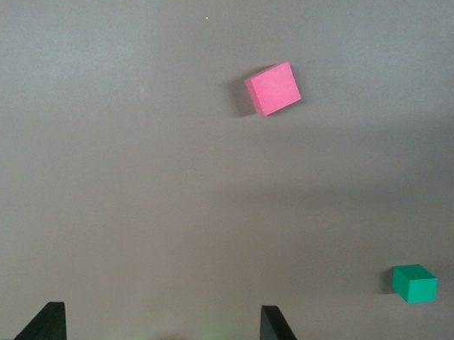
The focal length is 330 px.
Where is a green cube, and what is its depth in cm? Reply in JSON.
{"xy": [415, 283], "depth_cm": 60.1}
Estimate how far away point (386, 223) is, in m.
0.616
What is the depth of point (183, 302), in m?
0.678
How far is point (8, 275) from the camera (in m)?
0.667
